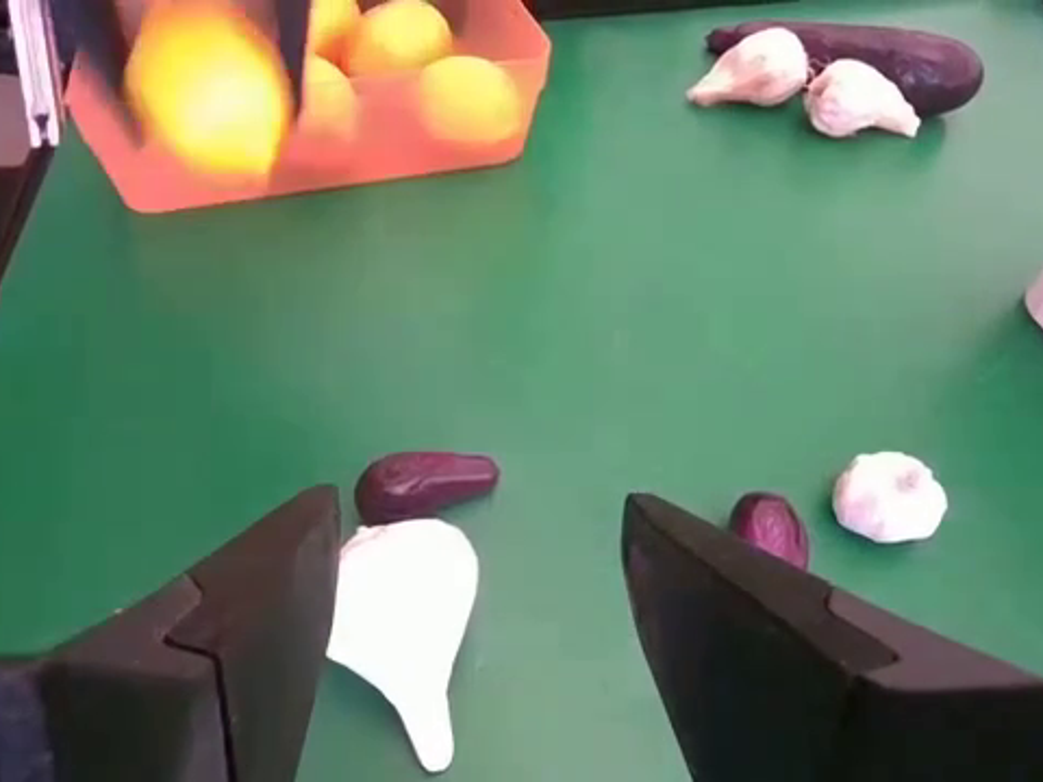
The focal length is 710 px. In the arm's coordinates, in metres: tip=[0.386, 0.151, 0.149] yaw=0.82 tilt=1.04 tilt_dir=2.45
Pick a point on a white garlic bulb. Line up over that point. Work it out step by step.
White garlic bulb: at (403, 615)
Spot straight below the gripper: (500, 744)
Gap right in the image ≈ -0.028 m
Gap up in the image ≈ 0.030 m
Image right, in the arm's axes = (cos(yaw), sin(yaw)) = (cos(0.82), sin(0.82)) = (0.682, 0.731)
Image up, in the arm's axes = (-sin(yaw), cos(yaw)) = (-0.731, 0.682)
Move = gap right × image right + gap up × image up = -0.028 × (0.682, 0.731) + 0.030 × (-0.731, 0.682) = (-0.041, 0.000) m
New position = tip + move = (0.386, 0.151) + (-0.041, 0.000) = (0.345, 0.151) m
Length of the move = √((-0.041)² + 0.000²) = 0.041 m
Lined up before the move (within 0.02 m)? 0.041 ≥ 0.02, so no
